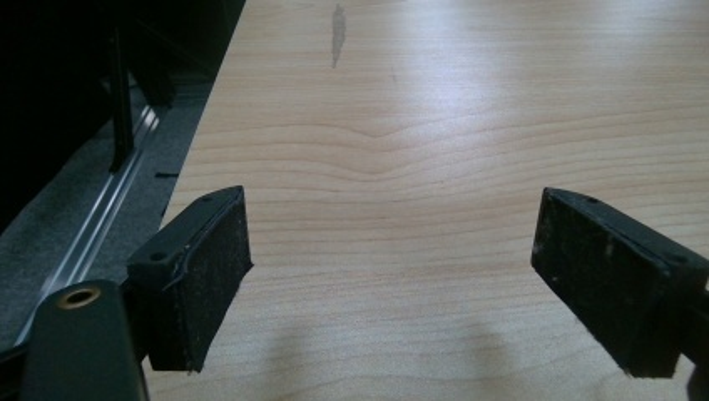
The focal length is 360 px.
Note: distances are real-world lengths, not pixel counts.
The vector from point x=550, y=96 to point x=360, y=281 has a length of 7 in.
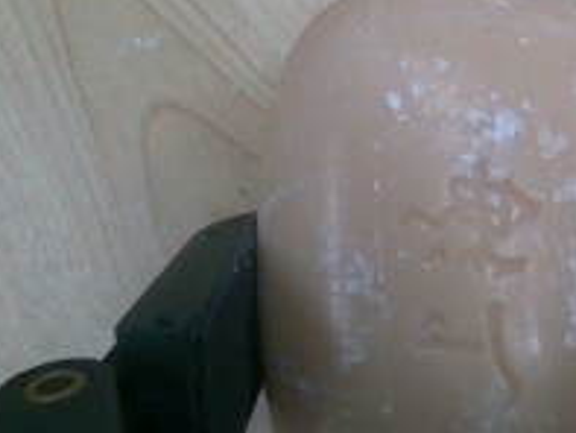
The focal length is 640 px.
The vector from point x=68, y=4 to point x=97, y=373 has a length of 3 in.
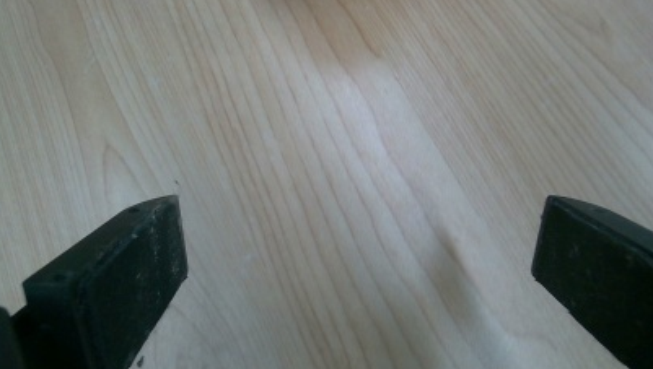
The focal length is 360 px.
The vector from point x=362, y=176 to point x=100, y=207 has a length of 5 in.
